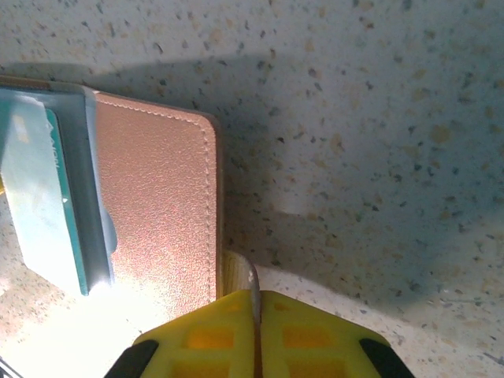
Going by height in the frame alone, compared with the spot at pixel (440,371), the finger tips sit higher.
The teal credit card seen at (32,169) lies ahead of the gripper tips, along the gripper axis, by 2.1 in.
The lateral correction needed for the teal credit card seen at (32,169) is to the left.
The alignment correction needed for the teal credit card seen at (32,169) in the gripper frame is 3.8 in left and 0.9 in up.
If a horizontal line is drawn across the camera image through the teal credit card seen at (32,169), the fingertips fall below it.
